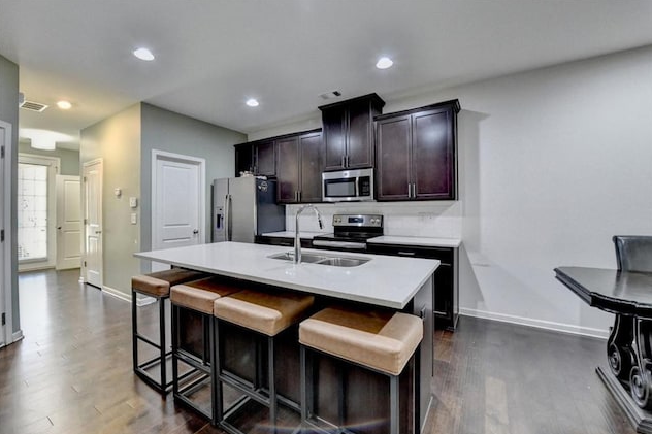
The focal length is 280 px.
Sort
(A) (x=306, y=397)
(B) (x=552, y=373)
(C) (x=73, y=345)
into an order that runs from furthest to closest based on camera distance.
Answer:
(C) (x=73, y=345) → (B) (x=552, y=373) → (A) (x=306, y=397)

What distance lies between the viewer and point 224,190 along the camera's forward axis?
456 centimetres

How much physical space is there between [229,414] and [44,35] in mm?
3315

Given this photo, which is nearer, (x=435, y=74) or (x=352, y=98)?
(x=435, y=74)

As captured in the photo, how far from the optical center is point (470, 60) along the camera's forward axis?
279 cm

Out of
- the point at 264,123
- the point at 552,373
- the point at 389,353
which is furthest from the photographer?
the point at 264,123

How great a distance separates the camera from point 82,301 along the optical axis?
3.90m

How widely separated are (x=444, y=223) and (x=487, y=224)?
1.53 feet

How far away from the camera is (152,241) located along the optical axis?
3905mm

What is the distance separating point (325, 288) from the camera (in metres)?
1.31

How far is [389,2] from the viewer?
200cm

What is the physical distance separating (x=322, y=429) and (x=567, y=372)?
2044 millimetres

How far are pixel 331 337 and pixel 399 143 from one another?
275cm

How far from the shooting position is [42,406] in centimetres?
182

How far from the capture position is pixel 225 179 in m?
4.53

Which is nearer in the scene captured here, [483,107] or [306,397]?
[306,397]

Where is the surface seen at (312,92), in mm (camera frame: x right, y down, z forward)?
(-180, -1596, 3571)

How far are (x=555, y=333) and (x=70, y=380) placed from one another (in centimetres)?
428

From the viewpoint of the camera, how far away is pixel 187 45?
2.51 m

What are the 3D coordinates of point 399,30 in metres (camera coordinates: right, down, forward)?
(0.61, -1.55, 2.32)

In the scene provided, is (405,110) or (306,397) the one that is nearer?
(306,397)

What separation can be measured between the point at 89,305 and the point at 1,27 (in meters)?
3.13

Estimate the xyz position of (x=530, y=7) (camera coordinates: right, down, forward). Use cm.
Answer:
(151, -155, 206)
